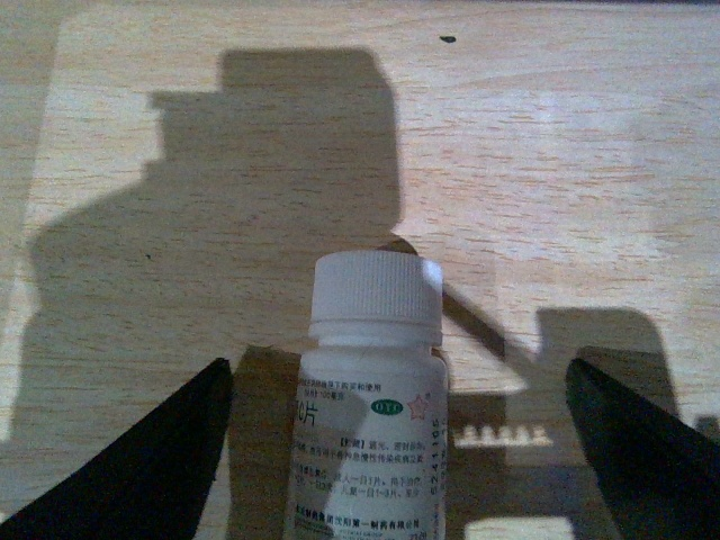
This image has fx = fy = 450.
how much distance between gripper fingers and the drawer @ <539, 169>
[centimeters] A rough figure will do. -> 6 centimeters
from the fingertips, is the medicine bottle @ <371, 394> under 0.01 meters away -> no
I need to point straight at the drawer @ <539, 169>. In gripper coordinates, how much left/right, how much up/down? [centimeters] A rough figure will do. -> right: 4 centimeters; up: 4 centimeters
